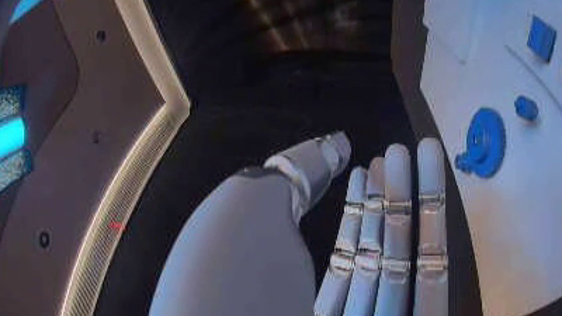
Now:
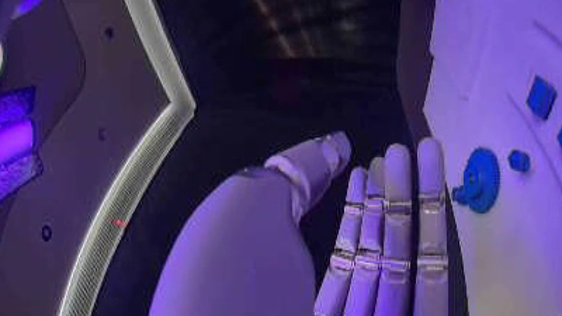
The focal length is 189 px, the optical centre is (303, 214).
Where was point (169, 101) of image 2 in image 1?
[163, 101]
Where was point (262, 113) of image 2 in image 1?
[257, 107]
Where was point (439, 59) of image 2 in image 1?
[433, 30]
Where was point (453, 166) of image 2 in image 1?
[454, 135]
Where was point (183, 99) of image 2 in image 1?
[177, 98]
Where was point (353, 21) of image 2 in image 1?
[346, 11]
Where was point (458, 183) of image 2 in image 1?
[461, 150]
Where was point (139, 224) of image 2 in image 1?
[137, 225]
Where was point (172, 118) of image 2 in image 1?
[167, 118]
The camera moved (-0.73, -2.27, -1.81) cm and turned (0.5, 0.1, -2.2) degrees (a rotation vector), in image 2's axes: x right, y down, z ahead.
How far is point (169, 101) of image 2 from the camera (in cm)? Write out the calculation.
Same point in image 1: (163, 101)
Lens distortion: too large to triangulate
Depth ≈ 114.5 cm
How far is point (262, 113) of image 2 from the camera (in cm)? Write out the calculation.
Same point in image 1: (257, 107)
Lens distortion: too large to triangulate
Depth ≈ 107.0 cm
